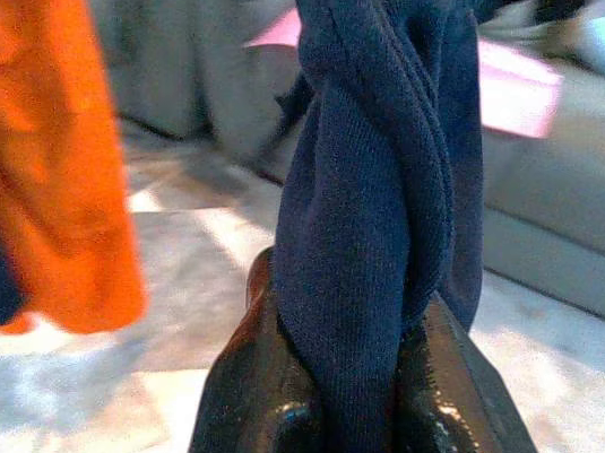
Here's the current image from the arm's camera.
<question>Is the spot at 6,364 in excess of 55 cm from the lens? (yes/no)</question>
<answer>Yes</answer>
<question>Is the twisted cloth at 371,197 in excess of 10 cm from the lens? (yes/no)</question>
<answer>No</answer>
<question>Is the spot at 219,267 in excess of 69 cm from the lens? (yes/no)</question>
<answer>Yes</answer>
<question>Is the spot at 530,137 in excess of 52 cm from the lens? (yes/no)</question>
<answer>Yes</answer>
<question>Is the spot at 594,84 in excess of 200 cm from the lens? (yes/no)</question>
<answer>No</answer>
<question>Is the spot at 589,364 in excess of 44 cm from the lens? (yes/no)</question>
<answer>Yes</answer>
